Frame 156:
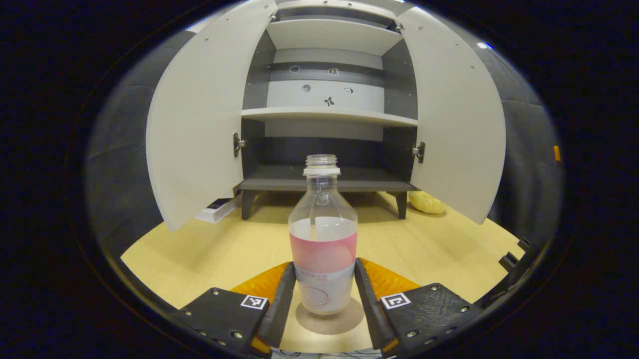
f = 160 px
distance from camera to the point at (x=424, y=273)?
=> 234 mm.
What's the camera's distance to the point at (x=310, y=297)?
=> 116 mm.
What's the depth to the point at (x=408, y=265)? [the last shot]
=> 268 mm.
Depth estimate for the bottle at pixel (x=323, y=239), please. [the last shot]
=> 102 mm.
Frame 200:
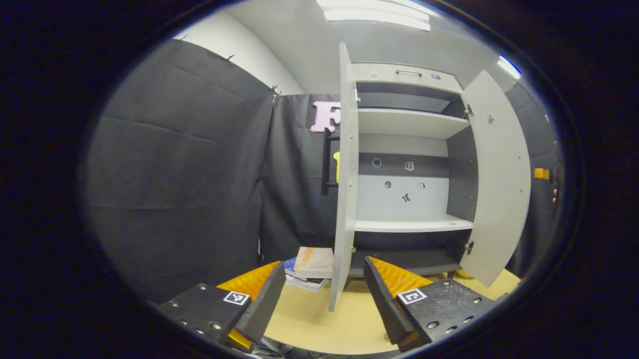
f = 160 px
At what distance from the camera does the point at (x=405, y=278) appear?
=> 90 mm.
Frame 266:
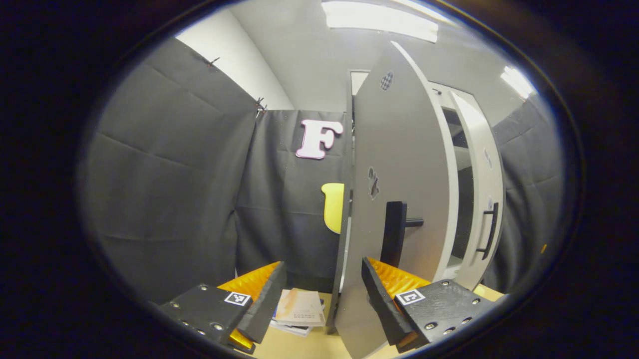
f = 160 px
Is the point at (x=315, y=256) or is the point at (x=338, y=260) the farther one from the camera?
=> The point at (x=315, y=256).
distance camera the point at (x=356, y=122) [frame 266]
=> 406 mm.
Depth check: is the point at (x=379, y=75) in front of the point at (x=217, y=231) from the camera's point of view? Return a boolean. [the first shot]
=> False
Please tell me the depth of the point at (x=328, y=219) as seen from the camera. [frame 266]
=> 826 mm.
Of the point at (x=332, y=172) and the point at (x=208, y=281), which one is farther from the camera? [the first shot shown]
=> The point at (x=208, y=281).
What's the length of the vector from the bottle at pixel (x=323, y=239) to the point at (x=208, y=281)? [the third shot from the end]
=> 304 mm.
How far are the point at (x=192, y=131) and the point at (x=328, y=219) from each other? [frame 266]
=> 900 mm.
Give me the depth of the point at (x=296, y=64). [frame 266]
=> 1817 mm.
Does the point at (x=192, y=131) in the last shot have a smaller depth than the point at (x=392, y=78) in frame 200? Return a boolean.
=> False
